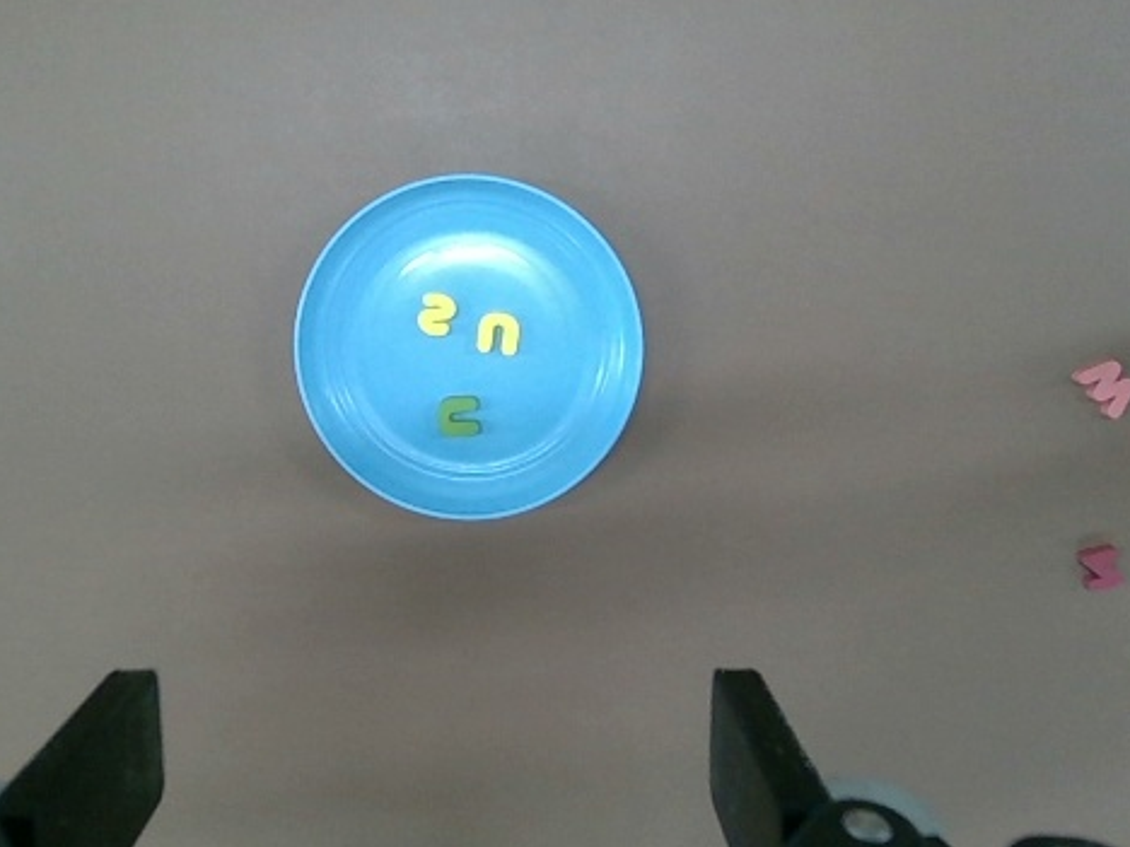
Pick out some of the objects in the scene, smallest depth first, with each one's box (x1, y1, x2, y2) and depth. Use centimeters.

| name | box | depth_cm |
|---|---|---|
| yellow letter | [418, 292, 456, 338] | 54.3 |
| yellow letter | [478, 311, 519, 357] | 54.5 |
| blue plate | [295, 174, 642, 521] | 54.7 |

